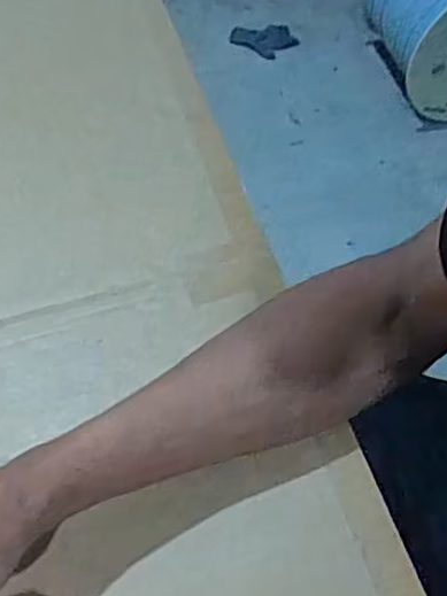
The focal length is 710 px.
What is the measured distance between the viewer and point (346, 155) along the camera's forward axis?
5.222ft

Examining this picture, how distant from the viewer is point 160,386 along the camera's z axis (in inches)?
15.38

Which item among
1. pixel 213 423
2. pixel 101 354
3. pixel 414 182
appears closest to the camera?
pixel 213 423

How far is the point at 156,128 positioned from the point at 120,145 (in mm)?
34

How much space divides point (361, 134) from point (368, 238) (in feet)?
0.93

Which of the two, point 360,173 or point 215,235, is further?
point 360,173

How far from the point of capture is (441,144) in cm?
158.4

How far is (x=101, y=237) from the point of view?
1.775ft

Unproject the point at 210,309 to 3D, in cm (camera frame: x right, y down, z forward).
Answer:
(-0.9, 0.8, 50.5)

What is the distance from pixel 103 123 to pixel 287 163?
1.01 metres

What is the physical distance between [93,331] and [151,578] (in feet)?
0.58

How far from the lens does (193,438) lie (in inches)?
15.40

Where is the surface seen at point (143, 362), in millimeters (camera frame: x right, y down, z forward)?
(-55, 44, 485)

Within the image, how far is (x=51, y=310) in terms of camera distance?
0.51 metres

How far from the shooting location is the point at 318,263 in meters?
1.44

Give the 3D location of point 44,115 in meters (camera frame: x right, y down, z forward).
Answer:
(-0.152, -0.154, 0.614)

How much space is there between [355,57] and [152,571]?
1.57m

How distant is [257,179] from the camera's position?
1.55 meters

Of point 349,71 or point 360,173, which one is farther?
point 349,71

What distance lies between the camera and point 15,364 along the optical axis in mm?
489

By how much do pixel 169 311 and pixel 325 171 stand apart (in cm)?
112.9

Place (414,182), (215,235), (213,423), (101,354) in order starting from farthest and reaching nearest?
(414,182)
(215,235)
(101,354)
(213,423)

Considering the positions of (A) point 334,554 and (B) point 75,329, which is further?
(B) point 75,329
